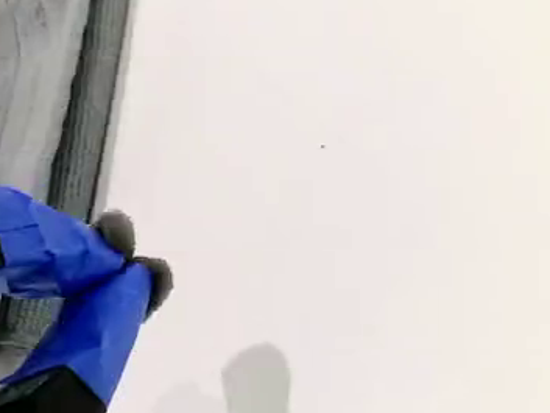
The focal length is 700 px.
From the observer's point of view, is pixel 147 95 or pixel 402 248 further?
pixel 147 95

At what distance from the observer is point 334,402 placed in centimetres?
14.3

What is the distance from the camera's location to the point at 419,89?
0.505ft

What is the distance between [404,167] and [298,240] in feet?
0.099

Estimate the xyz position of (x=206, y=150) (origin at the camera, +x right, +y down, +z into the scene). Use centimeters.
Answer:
(-2.0, -1.6, 20.2)

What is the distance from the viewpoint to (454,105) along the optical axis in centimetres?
14.6

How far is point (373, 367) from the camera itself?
0.140 m

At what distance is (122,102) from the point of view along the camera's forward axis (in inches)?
9.75

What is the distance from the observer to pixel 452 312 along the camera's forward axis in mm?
132

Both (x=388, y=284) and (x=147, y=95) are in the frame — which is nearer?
(x=388, y=284)

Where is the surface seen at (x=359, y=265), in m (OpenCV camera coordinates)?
(0.017, 0.012, 0.150)

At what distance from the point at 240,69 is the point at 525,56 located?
0.087 meters

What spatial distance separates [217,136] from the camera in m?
0.200

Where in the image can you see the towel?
[50,30]

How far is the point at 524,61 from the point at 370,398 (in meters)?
0.070

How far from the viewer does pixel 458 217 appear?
137 millimetres

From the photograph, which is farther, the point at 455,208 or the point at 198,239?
the point at 198,239

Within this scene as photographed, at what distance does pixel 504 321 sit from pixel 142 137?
13.9 centimetres
